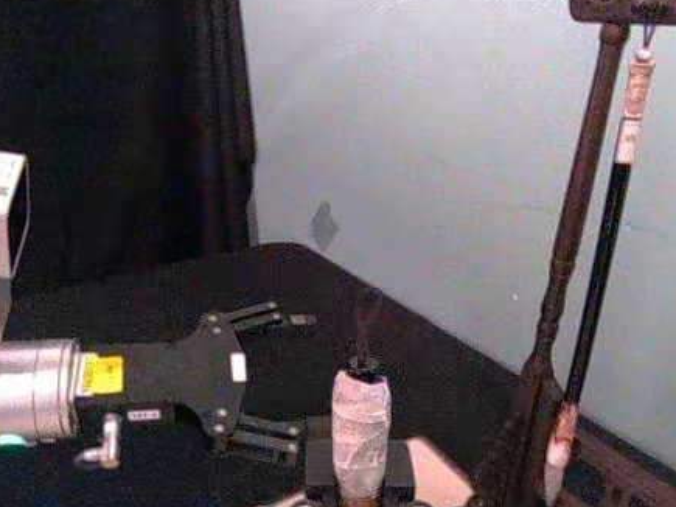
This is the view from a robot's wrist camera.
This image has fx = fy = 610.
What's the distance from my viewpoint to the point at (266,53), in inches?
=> 34.2 inches
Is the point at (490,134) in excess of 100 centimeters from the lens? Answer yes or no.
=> no
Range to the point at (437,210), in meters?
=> 0.652 meters
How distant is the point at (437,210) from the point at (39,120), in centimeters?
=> 53.8 centimeters
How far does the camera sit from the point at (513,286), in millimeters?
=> 588 millimeters
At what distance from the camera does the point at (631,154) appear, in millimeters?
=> 284 millimeters
